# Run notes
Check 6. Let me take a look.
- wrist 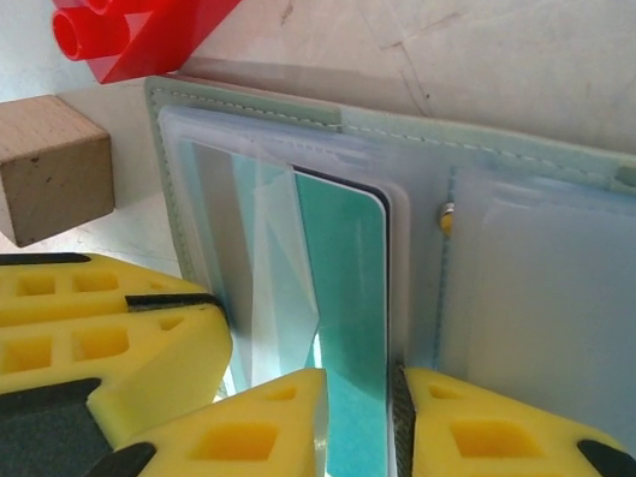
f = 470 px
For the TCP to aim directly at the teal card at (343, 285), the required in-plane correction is 0.4 centimeters left and 1.6 centimeters up.
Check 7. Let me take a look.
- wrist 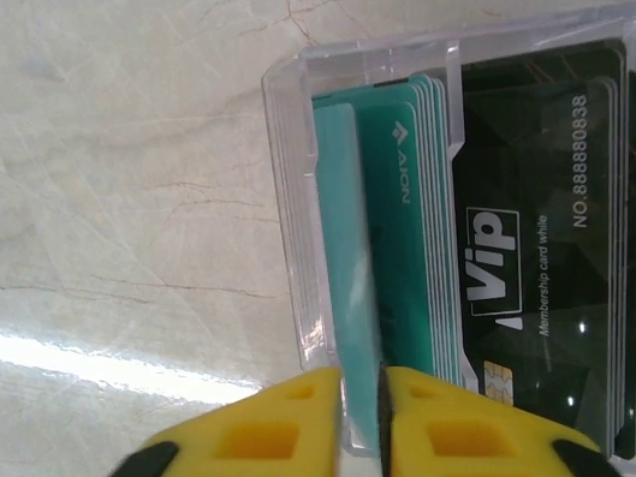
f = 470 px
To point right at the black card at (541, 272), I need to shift 3.9 centimeters right and 1.5 centimeters up.
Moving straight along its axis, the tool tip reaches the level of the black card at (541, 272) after 1.9 centimeters.
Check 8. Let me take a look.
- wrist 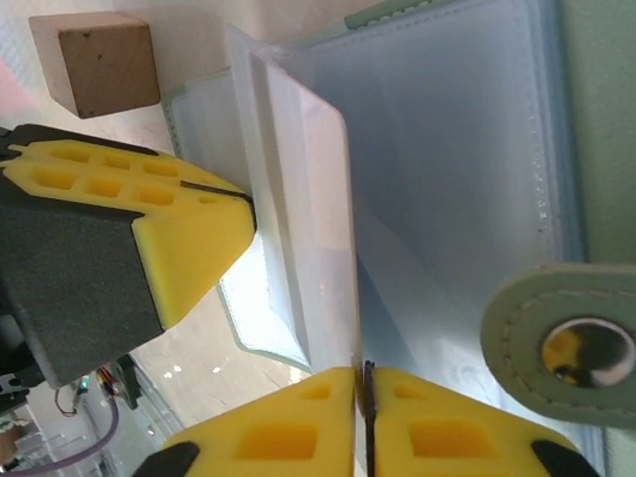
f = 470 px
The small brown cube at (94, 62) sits 14.1 centimeters from the gripper's fingertips.
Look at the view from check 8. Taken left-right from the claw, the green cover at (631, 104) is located 3.9 centimeters right.
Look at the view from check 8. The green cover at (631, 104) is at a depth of 6.9 centimeters.
